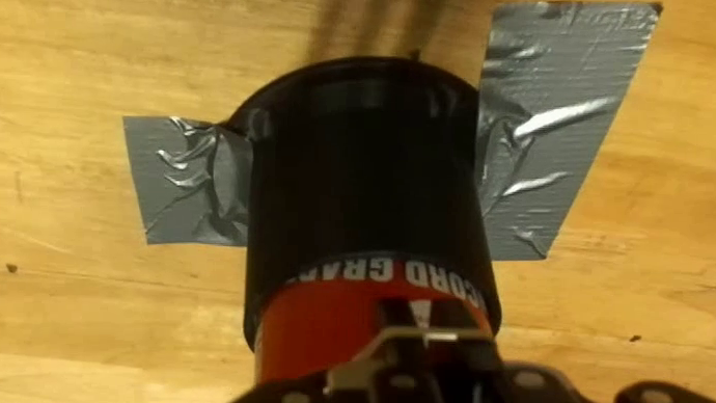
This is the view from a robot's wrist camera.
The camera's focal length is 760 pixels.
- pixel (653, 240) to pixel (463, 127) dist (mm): 116
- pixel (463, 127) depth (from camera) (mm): 252
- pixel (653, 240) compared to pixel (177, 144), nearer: pixel (177, 144)
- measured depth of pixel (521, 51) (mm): 242
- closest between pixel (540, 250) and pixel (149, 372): pixel (540, 250)
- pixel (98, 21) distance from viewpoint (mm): 224
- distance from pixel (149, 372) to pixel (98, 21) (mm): 223
